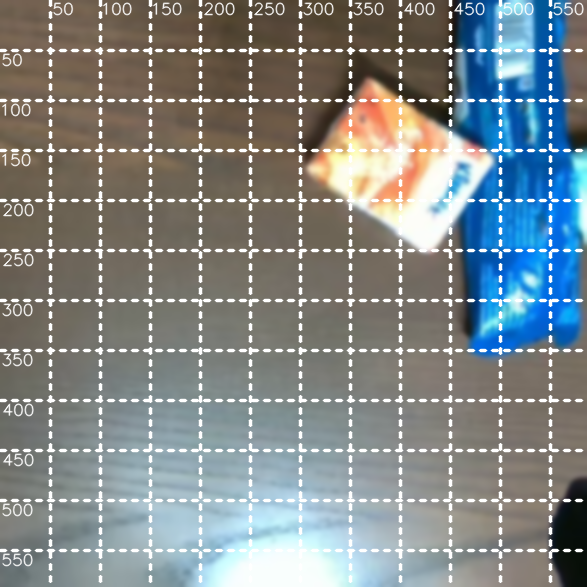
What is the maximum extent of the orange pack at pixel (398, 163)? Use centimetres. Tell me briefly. Around 7.3 cm long.
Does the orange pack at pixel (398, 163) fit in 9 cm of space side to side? Yes
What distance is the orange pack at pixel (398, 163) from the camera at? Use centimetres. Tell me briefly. Somewhere near 29.9 cm.
